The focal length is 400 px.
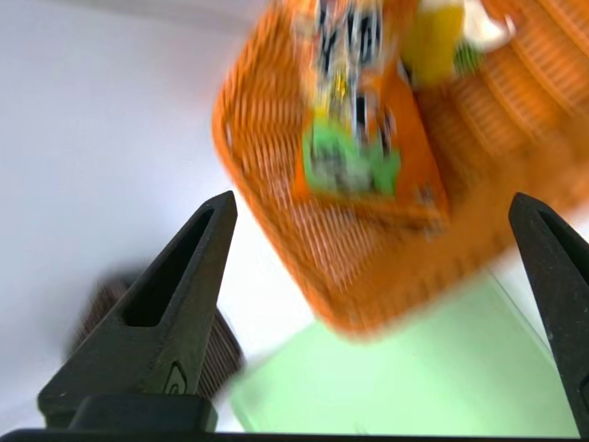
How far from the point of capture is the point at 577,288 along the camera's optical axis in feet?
0.257

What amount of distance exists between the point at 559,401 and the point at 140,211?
379 millimetres

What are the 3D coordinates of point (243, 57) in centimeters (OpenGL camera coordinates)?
(-3.3, 11.0, -27.4)

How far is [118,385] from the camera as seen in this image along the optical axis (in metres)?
0.067

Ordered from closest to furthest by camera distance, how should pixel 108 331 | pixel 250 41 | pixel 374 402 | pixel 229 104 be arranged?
pixel 108 331
pixel 250 41
pixel 229 104
pixel 374 402

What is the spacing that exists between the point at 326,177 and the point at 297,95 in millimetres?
109

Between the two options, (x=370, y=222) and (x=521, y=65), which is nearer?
(x=521, y=65)

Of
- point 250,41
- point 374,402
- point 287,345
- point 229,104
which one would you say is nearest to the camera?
point 250,41

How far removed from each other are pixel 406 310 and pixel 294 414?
0.281 meters

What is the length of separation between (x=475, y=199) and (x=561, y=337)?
0.532 ft

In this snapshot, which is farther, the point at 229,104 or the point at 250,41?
the point at 229,104

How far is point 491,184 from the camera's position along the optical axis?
0.765ft

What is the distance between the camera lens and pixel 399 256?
0.268 m

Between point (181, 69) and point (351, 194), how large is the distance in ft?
0.471

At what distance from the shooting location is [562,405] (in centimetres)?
24.6

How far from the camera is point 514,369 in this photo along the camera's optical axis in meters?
0.264

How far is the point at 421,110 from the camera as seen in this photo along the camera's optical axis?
270mm

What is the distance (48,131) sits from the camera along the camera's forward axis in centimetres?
27.6

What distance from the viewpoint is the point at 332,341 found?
1.248ft

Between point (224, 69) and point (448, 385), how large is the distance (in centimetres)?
29.3

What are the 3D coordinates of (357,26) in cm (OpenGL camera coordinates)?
(2.9, 8.8, -17.8)

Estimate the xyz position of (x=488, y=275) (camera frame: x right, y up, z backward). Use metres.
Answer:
(0.136, -0.038, -0.265)

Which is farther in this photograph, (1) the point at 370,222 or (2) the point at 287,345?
(2) the point at 287,345
